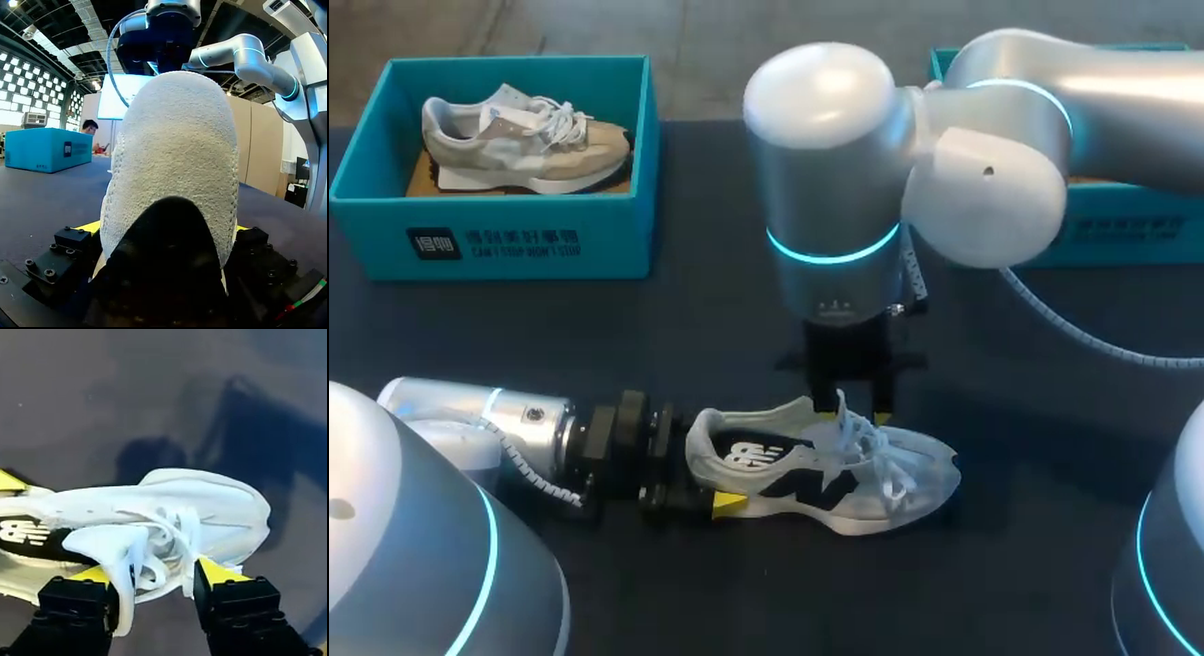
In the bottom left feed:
> Now determine: point <169, 525> or point <22, 463>, which is farther from the camera?
point <22, 463>
> Now determine: point <233, 538> or point <318, 454>, which is farther from the camera?
point <318, 454>
> Now determine: point <132, 432> or point <82, 523>, which is farther from the camera?
point <132, 432>
> What's the distance from my viewpoint to point <6, 357>, in cm? Number only.
19.3
